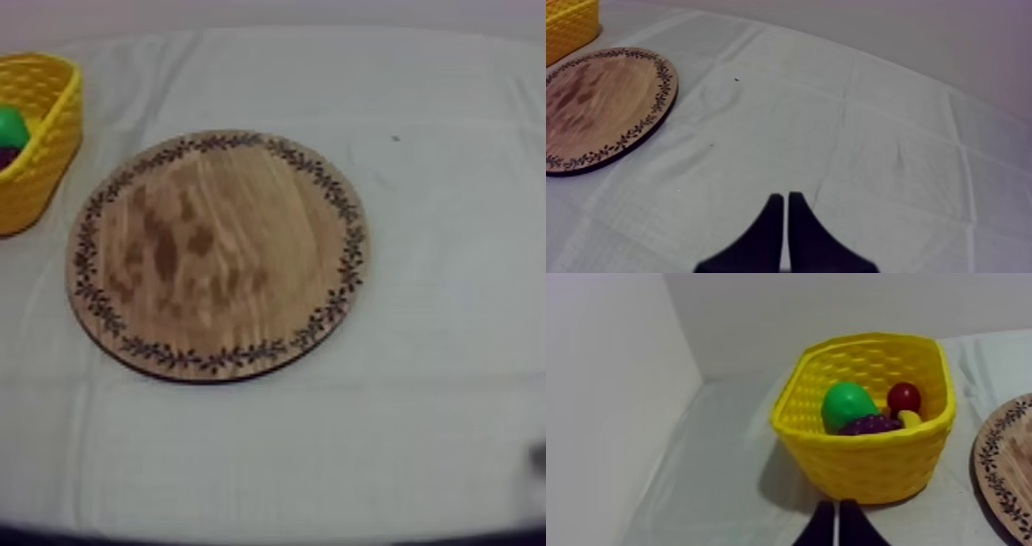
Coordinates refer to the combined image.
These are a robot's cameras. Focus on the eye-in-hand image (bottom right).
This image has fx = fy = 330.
Can you tell whether the yellow basket at pixel (875, 468) is broader than 24 cm?

Nope.

What depth would a depth sensor at the camera report for the small red fruit at pixel (904, 396)?

44.7 cm.

